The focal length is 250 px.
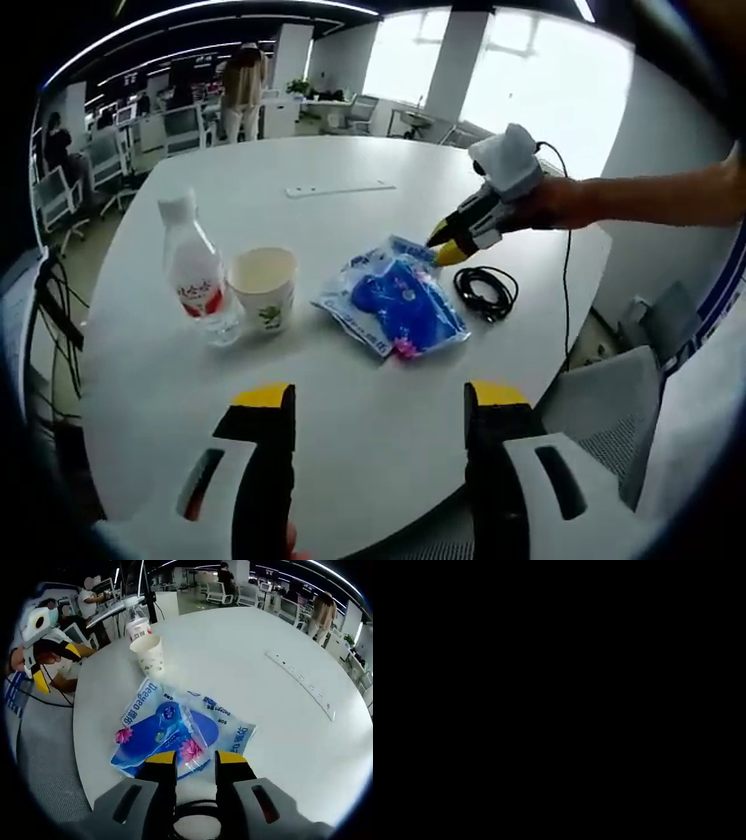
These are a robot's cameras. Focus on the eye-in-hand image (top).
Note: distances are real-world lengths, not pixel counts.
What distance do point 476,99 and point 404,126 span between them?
40.58 inches

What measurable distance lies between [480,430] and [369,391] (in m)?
0.186

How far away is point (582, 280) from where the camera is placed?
527 millimetres

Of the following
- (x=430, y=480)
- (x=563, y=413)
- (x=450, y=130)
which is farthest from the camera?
(x=450, y=130)

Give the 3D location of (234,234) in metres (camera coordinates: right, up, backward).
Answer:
(-0.255, 0.077, -0.370)

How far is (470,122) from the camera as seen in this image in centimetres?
231.8

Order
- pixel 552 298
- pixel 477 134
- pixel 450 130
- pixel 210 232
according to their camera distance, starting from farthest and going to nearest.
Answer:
pixel 477 134
pixel 450 130
pixel 552 298
pixel 210 232

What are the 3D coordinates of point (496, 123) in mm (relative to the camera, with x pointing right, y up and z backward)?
(1279, 1700, -2115)

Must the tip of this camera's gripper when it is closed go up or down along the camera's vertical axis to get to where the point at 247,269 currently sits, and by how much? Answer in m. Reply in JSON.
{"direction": "up", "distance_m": 0.059}

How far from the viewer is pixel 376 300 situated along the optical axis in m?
0.305

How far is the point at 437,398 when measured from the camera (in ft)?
0.798

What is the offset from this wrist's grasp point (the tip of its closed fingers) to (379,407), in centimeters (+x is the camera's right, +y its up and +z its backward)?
(0.2, -8.0, -10.2)

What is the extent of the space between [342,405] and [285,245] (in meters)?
0.263

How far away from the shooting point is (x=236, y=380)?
0.682ft

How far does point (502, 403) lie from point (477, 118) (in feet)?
10.100

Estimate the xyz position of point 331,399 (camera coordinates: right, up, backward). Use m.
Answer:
(-0.050, -0.121, -0.222)

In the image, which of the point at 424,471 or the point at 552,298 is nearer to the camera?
the point at 424,471

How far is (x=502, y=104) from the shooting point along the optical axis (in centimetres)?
193.7

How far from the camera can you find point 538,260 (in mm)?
524

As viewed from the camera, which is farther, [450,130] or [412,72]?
[412,72]

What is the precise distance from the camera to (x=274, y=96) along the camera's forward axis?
3.089m

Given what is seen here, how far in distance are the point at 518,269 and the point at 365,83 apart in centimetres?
468.9

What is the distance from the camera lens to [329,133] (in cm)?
282.5

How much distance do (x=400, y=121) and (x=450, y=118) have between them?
2.226 ft

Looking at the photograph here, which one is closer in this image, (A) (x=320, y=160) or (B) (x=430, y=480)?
(B) (x=430, y=480)

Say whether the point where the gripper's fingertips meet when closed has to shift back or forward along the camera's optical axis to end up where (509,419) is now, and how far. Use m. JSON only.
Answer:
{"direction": "back", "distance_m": 0.051}

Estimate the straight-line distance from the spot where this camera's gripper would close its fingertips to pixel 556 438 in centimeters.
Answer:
9.4
